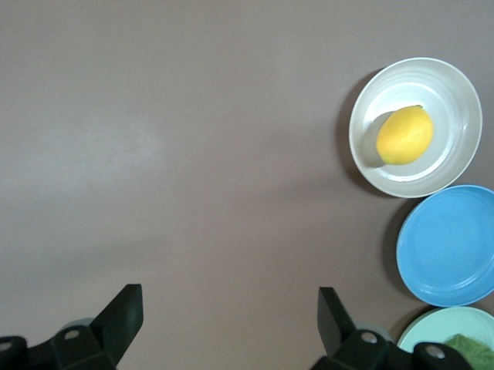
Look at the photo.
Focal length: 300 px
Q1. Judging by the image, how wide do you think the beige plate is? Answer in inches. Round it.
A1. 8in

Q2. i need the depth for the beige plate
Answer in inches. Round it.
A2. 17in

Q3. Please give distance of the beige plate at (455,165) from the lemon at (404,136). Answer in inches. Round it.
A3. 5in

